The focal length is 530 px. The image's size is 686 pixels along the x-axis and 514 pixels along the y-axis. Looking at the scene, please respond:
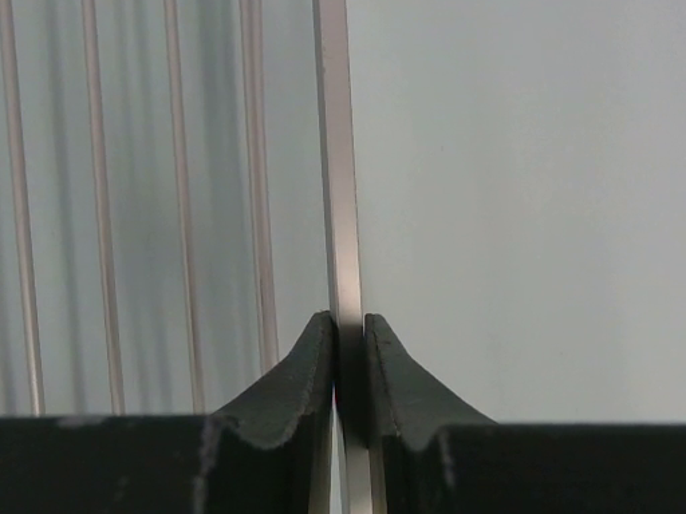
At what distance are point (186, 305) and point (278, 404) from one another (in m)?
0.123

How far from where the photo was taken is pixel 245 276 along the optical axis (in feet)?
0.662

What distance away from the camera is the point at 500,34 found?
0.780 ft

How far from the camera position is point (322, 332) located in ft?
0.411

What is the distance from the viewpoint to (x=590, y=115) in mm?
251

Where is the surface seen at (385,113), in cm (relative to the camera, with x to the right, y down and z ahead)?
(1.8, -6.1, 22.4)

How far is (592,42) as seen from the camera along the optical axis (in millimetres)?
251

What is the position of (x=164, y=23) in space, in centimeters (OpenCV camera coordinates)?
(-6.4, -8.4, 19.0)

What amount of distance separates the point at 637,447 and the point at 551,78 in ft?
0.808

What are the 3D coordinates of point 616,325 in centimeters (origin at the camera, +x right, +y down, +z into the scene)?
(13.8, 3.5, 25.8)

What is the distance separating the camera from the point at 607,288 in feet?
0.840

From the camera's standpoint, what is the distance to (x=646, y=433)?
0.110ft

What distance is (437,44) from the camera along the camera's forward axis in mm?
230

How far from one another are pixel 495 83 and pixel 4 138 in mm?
197

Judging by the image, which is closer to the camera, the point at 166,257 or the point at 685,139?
the point at 166,257

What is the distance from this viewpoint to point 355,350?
0.122 m

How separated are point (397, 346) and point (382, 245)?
0.368ft

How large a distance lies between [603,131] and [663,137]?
3.8 centimetres

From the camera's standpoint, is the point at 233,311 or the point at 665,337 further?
the point at 665,337

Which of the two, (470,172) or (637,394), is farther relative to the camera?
(637,394)

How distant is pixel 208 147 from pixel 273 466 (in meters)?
0.166

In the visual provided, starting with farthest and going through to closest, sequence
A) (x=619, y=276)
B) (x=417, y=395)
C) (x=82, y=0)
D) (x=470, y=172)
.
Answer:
1. (x=619, y=276)
2. (x=470, y=172)
3. (x=82, y=0)
4. (x=417, y=395)

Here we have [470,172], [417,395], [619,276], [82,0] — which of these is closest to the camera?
[417,395]
